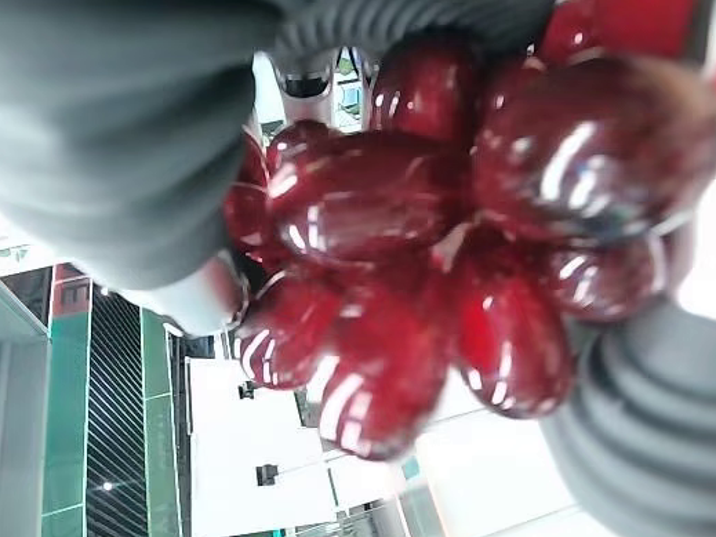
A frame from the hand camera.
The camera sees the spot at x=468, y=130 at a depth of 8 cm.
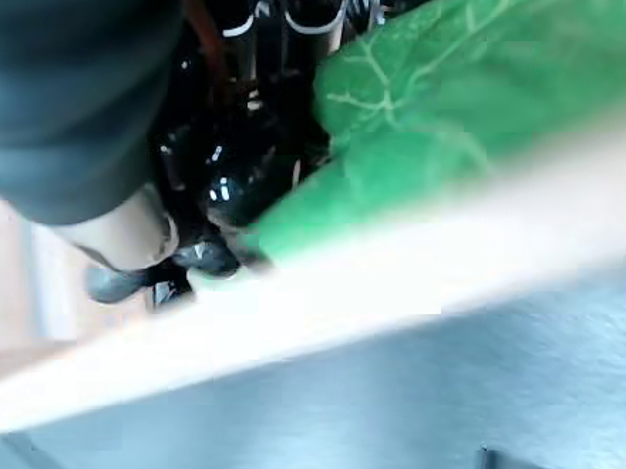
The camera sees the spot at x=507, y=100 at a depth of 9 cm.
